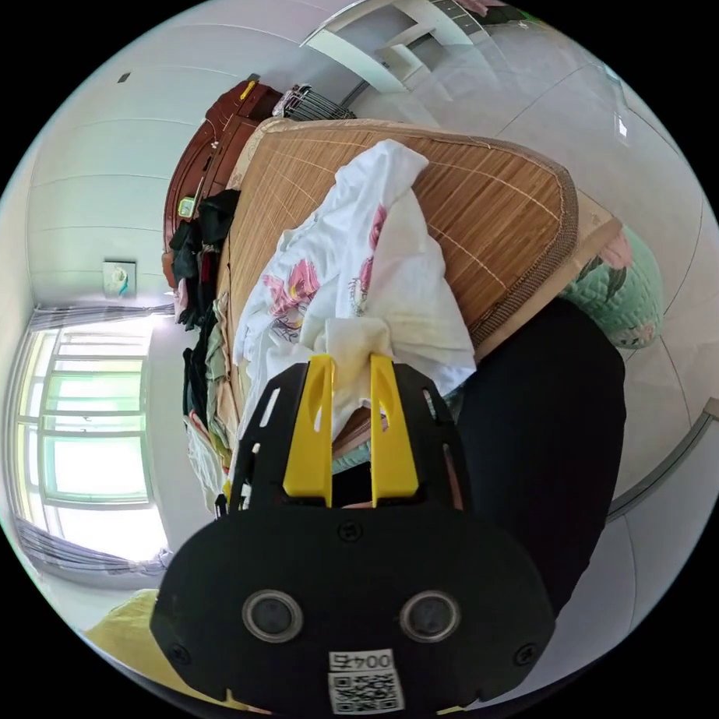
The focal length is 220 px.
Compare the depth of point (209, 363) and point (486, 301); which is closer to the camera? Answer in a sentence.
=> The closer one is point (486, 301).
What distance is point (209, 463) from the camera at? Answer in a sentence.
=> The camera is 77.4 cm from point (209, 463).
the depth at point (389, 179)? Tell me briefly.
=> Somewhere near 13.4 cm.
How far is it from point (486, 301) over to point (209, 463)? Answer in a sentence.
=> It's about 112.0 cm.
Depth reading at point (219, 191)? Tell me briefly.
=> 127.7 cm, roughly.
